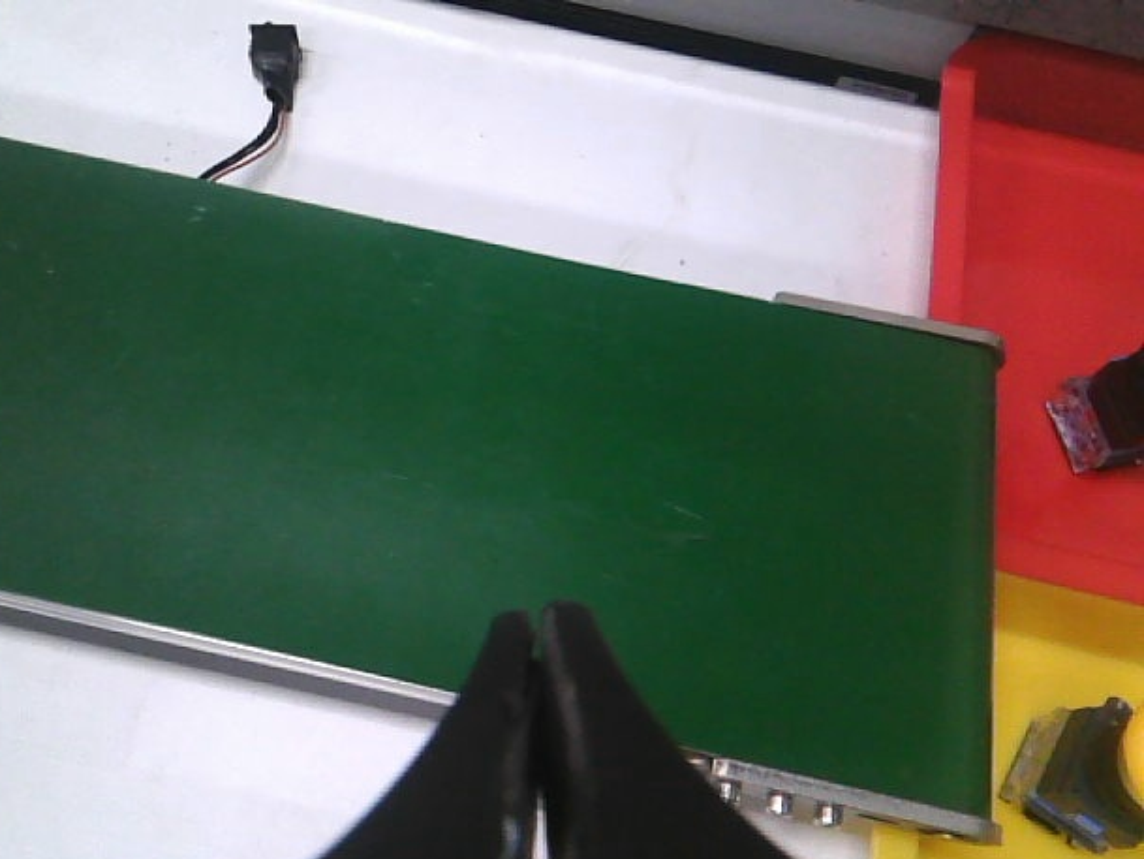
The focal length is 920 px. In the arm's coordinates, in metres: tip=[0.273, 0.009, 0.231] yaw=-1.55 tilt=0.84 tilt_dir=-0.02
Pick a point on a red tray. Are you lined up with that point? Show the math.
Red tray: pixel (1041, 121)
Spot straight below the gripper: (536, 809)
Gap right in the image ≈ 0.239 m
Gap up in the image ≈ 0.298 m
Image right, in the arm's axes = (cos(yaw), sin(yaw)) = (cos(-1.55), sin(-1.55)) = (0.021, -1.000)
Image up, in the arm's axes = (-sin(yaw), cos(yaw)) = (1.000, 0.021)
Move = gap right × image right + gap up × image up = 0.239 × (0.021, -1.000) + 0.298 × (1.000, 0.021) = (0.303, -0.233) m
Target = tip + move = (0.273, 0.009) + (0.303, -0.233) = (0.576, -0.224) m
Distance to move = √(0.303² + (-0.233)²) = 0.382 m
Lined up (within 0.02 m)? 0.382 ≥ 0.02, so no
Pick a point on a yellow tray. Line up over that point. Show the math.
Yellow tray: pixel (1071, 647)
Spot straight below the gripper: (536, 809)
Gap right in the image ≈ 0.195 m
Gap up in the image ≈ 0.058 m
Image right, in the arm's axes = (cos(yaw), sin(yaw)) = (cos(-1.55), sin(-1.55)) = (0.021, -1.000)
Image up, in the arm's axes = (-sin(yaw), cos(yaw)) = (1.000, 0.021)
Move = gap right × image right + gap up × image up = 0.195 × (0.021, -1.000) + 0.058 × (1.000, 0.021) = (0.062, -0.194) m
Target = tip + move = (0.273, 0.009) + (0.062, -0.194) = (0.335, -0.185) m
Distance to move = √(0.062² + (-0.194)²) = 0.204 m
Lined up before moving (within 0.02 m)? 0.204 ≥ 0.02, so no
